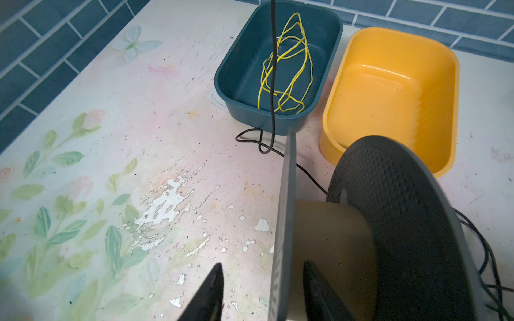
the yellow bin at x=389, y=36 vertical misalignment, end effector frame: 13.7 cm up
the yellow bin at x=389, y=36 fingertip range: 40.1 cm
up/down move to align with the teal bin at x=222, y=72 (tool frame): 8.5 cm up
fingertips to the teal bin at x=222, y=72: 28.5 cm
